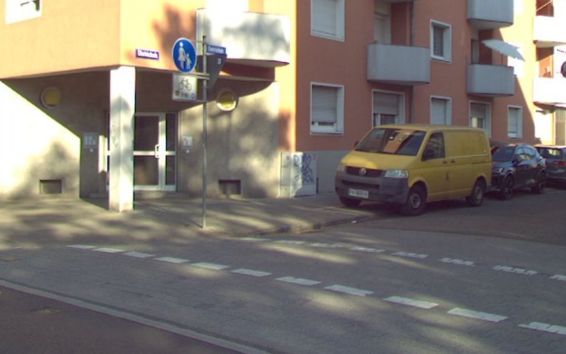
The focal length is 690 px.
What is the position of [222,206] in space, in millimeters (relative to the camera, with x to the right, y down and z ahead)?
(-1383, 660, 15768)

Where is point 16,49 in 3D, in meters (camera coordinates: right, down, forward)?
(-6.46, -3.00, 16.14)

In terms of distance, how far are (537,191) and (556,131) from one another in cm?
1357

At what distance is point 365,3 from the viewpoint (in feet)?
67.8

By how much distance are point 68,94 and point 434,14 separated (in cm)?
1336

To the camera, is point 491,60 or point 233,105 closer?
point 233,105

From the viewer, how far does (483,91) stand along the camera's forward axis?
26283mm

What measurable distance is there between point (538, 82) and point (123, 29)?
23.3 m

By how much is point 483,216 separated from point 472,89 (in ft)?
39.2

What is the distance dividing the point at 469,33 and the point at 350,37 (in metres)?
8.35

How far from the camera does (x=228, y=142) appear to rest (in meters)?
17.5

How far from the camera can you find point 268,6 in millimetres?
17121

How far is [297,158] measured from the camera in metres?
17.7

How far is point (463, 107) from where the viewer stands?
26.1 meters

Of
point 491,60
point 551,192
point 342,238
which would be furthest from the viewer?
point 491,60

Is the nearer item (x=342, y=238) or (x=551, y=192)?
(x=342, y=238)

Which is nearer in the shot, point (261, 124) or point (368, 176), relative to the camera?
point (368, 176)

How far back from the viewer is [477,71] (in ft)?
85.9

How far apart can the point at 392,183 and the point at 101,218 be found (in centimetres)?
602

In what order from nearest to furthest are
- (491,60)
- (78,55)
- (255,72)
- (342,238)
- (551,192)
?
(342,238), (78,55), (255,72), (551,192), (491,60)

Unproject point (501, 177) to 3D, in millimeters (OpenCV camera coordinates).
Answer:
(6055, -10, 19480)

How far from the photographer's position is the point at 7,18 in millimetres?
16477

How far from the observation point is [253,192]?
17584 millimetres
